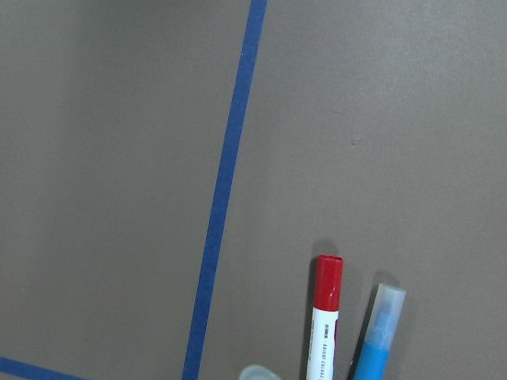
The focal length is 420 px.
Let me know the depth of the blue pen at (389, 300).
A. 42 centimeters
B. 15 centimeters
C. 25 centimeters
C.
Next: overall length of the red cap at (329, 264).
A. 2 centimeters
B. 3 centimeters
B.
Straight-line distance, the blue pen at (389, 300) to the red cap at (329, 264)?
4 centimeters.
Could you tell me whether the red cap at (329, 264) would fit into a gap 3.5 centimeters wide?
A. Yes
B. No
A.
